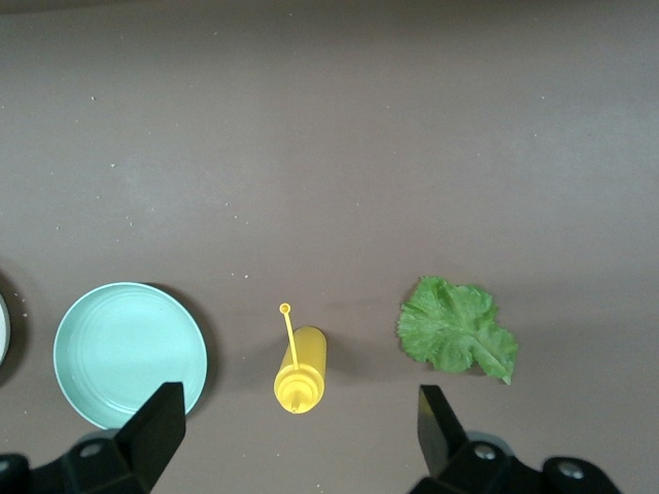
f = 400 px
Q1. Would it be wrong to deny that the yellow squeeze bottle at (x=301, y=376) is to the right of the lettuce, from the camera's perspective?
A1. no

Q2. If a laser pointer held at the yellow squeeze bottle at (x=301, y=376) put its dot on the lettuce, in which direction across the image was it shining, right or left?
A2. right

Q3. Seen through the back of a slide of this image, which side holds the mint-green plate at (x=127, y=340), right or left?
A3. right

